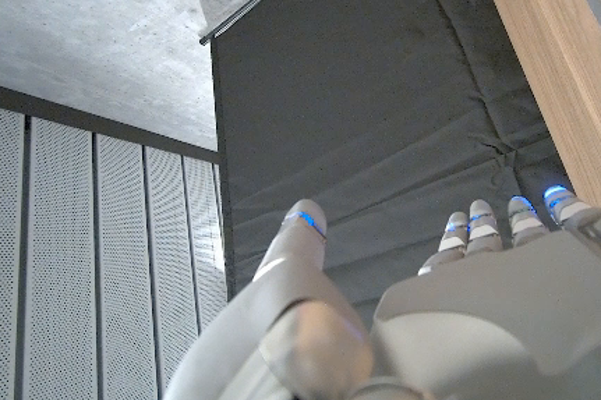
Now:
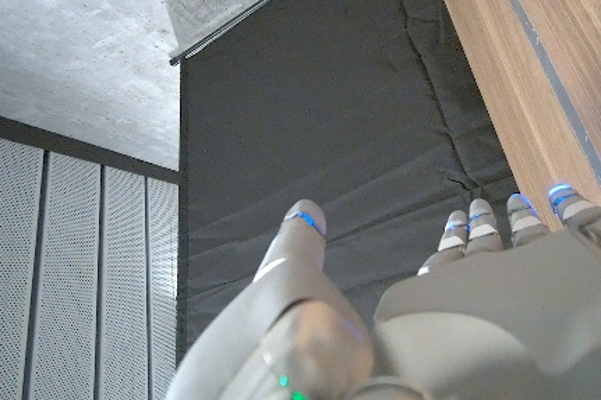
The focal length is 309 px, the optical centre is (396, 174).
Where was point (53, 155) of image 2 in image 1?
[100, 137]
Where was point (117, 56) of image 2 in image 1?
[151, 38]
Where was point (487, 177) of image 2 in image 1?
[521, 141]
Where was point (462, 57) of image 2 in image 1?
[494, 19]
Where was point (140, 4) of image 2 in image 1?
out of view
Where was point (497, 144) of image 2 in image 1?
[533, 106]
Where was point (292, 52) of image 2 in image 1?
[318, 24]
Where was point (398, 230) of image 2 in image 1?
[432, 195]
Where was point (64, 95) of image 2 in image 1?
[106, 79]
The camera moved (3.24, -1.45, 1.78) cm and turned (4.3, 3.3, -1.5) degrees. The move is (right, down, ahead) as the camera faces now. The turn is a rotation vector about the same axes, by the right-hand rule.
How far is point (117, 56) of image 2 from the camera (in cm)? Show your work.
Match in image 1: (151, 38)
Lens distortion: small, but non-square pixels can throw off triangulation
Depth ≈ 105.0 cm
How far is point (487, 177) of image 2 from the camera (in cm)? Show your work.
Match in image 1: (521, 141)
Lens distortion: small
With the camera's turn undone = (521, 141) rotated by (-4.3, -3.3, 1.5) degrees = (501, 168)
Shift in x = 501 − 487 = 14 px
Pixels from centre = 501 − 396 = 105 px
Depth = (focal length × move right − pixels from centre × move ahead) / shift = (309 × 3.24 − 105 × 1.78) / 14 = (1001.16 − 186.9) / 14 = 814.26 / 14 = 58.2 cm
